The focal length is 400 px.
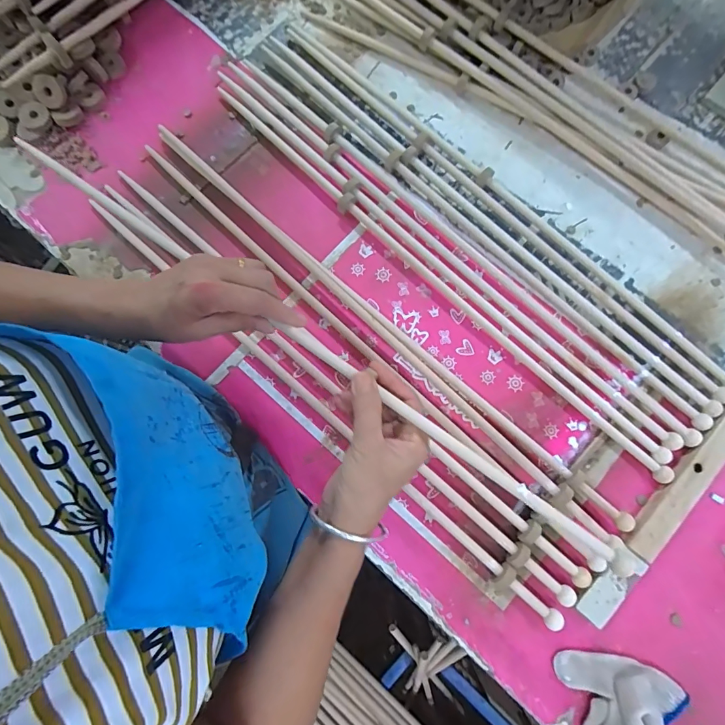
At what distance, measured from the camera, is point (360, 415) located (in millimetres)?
321

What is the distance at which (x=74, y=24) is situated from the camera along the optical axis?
501 mm

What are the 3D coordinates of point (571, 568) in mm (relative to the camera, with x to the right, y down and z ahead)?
(210, 207, 398)

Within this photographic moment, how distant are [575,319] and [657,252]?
0.135 metres

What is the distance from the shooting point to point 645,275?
1.555ft

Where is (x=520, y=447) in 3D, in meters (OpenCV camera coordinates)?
(0.173, 0.093, 0.433)

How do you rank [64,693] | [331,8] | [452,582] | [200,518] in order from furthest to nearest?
[331,8], [452,582], [200,518], [64,693]

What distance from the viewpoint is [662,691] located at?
0.381 meters

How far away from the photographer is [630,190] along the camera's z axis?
494mm

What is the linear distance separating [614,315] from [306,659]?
1.542 ft

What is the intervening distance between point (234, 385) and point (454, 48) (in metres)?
0.510

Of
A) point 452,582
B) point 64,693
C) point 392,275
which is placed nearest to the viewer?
point 64,693

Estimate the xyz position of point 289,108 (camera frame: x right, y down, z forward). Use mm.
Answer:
(-96, -333, 521)

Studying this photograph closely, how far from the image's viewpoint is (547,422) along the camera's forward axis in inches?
17.54

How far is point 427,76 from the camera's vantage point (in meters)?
0.517

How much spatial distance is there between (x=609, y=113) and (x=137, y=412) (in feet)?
2.073

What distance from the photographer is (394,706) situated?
60.8cm

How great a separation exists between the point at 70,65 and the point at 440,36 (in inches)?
18.40

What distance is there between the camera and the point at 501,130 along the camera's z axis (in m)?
0.511

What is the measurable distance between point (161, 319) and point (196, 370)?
0.143m

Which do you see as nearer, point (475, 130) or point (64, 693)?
point (64, 693)

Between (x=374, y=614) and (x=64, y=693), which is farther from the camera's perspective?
(x=374, y=614)
